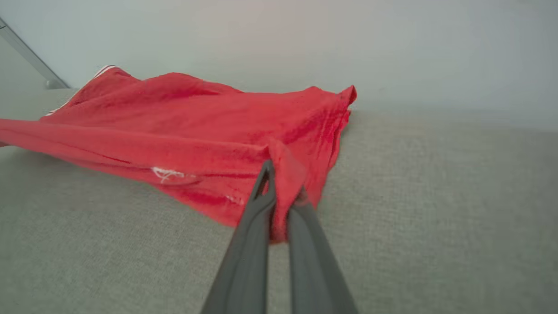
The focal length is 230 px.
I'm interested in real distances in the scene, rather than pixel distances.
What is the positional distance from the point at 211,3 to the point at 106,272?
16.05 inches

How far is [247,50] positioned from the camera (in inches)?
16.56

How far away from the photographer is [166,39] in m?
0.449

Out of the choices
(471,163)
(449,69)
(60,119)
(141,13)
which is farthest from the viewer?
(141,13)

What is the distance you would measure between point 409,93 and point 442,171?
0.784 feet

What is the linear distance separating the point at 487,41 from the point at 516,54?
0.164 ft

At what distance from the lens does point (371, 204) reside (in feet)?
0.660

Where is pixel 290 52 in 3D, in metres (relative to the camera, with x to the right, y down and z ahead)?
(0.021, -0.191, 0.402)

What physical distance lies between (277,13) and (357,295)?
391 millimetres

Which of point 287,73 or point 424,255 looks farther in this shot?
point 287,73

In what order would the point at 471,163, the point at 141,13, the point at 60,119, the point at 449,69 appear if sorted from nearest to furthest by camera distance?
1. the point at 471,163
2. the point at 60,119
3. the point at 449,69
4. the point at 141,13

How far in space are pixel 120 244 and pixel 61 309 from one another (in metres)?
0.061

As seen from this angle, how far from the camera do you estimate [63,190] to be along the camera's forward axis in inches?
9.46

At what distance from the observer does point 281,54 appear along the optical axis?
16.11 inches

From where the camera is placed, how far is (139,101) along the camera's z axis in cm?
31.7

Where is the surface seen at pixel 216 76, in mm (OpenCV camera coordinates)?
(-139, -179, 489)

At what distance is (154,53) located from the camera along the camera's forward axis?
485 mm

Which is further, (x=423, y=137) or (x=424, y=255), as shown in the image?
(x=423, y=137)

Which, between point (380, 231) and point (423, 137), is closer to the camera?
point (380, 231)

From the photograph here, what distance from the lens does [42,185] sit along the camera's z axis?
0.249 meters

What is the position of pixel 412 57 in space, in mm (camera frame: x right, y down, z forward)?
(217, -162, 356)

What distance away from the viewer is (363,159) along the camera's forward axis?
0.238m

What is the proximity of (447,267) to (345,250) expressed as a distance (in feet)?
0.245
